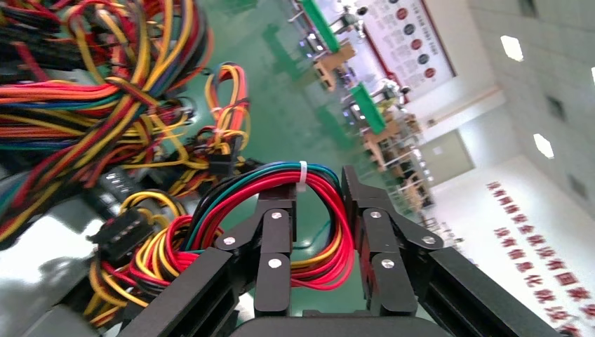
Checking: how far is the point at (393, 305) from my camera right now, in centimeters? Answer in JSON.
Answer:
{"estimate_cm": 7.6}
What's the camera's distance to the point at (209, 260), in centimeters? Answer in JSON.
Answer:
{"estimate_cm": 9.4}
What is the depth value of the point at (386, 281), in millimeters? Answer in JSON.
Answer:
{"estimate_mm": 83}
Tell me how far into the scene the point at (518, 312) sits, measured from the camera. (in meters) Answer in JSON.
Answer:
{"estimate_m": 0.074}
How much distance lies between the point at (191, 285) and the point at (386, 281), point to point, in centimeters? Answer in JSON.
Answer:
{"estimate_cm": 5.4}
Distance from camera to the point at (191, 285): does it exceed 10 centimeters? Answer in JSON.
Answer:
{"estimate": false}
